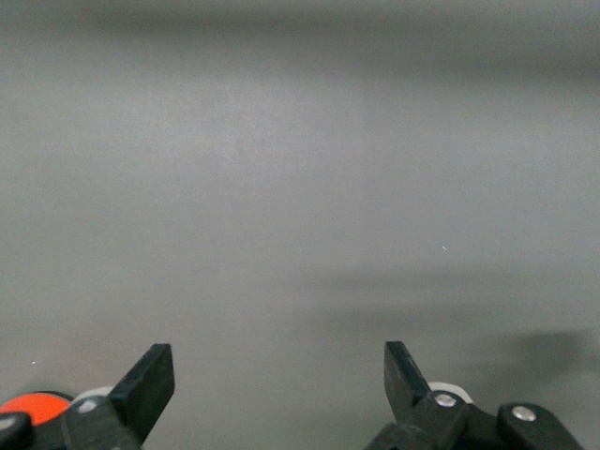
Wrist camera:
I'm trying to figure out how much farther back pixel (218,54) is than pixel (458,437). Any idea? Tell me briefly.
The depth of pixel (218,54) exceeds that of pixel (458,437) by 46.9cm.
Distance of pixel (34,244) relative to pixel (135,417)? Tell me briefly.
A straight line from pixel (135,417) to pixel (34,244) would be 62.2cm long.
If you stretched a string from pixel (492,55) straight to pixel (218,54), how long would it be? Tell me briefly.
As the crow flies, pixel (492,55) to pixel (218,54) is 42.9cm.
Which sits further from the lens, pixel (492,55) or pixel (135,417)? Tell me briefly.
Of pixel (135,417) and pixel (492,55), the more distant from the viewpoint is pixel (492,55).
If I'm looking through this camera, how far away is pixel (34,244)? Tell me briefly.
The depth of pixel (34,244) is 60.1cm.
